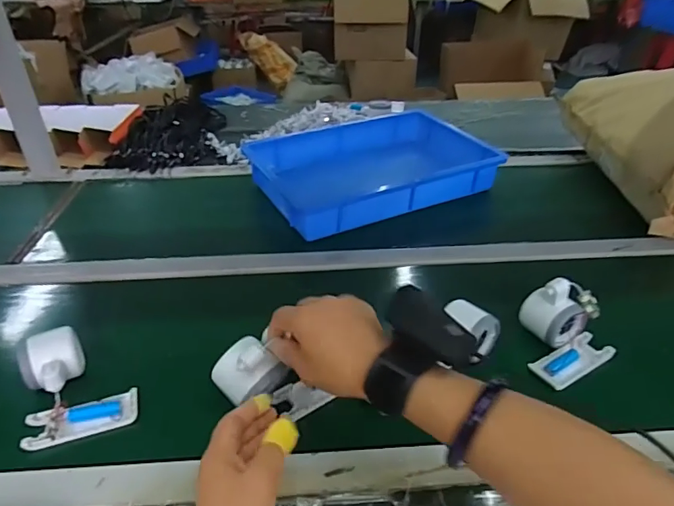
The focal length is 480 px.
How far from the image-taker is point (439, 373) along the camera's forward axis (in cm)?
34.7

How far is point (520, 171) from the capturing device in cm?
100.1

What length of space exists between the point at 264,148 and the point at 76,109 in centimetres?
54.5

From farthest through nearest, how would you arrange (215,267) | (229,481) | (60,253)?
(60,253), (215,267), (229,481)

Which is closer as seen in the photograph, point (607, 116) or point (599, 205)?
point (599, 205)

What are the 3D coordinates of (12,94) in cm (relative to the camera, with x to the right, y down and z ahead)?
(-60.3, -29.4, 87.6)

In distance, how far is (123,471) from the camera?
44.3 centimetres

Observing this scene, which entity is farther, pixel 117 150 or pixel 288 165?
pixel 117 150

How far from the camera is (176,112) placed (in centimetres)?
118.3

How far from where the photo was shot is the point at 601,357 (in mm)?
556

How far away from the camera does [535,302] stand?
570mm

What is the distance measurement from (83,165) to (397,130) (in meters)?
0.675

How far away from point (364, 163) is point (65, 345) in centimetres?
63.7

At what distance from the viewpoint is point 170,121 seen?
1149 millimetres

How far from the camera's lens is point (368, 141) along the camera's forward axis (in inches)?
39.87

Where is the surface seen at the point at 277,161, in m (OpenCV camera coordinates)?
(-0.115, -0.177, 0.922)

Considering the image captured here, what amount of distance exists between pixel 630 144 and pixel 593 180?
0.116 metres

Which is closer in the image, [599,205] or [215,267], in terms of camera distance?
[215,267]

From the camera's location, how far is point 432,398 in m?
0.330

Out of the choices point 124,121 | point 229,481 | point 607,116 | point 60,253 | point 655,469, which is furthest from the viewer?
point 124,121

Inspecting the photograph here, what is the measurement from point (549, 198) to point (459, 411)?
696 millimetres

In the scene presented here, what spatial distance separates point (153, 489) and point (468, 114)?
45.87 inches

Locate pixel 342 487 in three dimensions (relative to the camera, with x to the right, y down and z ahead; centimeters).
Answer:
(0.5, 21.1, 42.7)
